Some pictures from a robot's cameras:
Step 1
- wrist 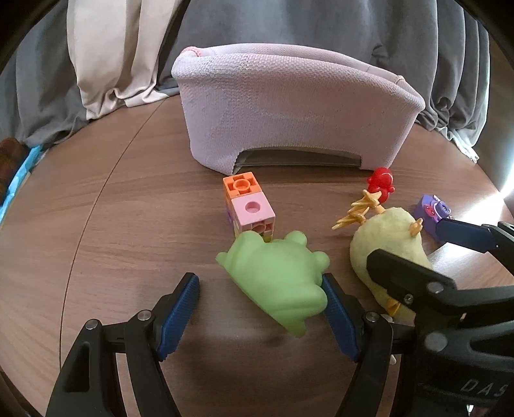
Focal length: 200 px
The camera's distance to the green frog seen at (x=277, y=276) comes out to 0.07 m.
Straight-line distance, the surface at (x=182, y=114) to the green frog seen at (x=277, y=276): 0.31 m.
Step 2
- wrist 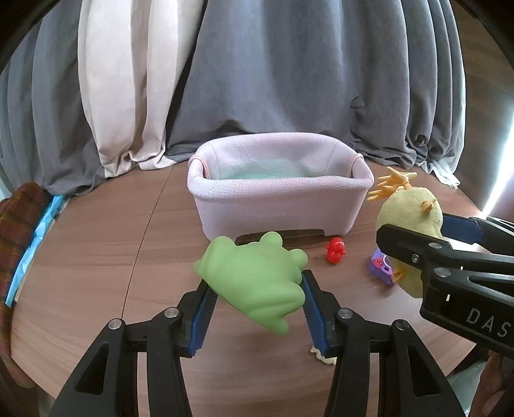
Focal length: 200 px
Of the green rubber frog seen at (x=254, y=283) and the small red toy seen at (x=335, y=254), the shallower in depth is the green rubber frog.
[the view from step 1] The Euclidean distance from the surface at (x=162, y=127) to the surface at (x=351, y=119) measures 0.26 m.
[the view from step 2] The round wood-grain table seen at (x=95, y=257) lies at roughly 0.26 m from the camera.
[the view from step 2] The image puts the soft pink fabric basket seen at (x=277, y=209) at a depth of 0.23 m.
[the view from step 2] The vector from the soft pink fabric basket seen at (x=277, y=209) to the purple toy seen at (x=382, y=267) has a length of 0.16 m.
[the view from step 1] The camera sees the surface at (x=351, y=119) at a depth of 0.14 m.
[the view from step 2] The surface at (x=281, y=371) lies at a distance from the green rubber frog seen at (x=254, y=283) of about 0.15 m.
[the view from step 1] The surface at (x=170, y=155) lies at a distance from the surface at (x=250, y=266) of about 0.19 m.
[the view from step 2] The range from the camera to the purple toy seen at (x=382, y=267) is 0.22 m.
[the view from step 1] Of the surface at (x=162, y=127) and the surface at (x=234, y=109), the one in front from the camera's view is the surface at (x=234, y=109).
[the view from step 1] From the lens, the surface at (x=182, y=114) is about 0.29 m away.
